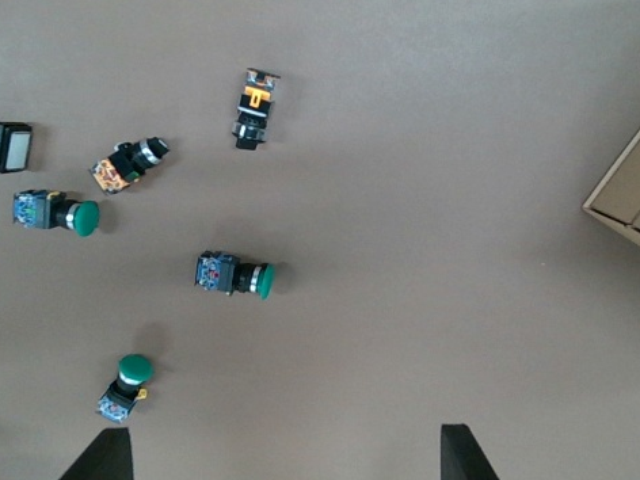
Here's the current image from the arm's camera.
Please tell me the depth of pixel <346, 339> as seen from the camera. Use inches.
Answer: 23.3 in
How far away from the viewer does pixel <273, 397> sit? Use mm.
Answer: 618 mm
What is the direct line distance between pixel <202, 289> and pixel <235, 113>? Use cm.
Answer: 19.6 cm
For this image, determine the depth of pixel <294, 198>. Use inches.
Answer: 21.7 in
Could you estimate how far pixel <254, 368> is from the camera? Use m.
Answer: 0.609 m
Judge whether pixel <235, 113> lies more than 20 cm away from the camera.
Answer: Yes
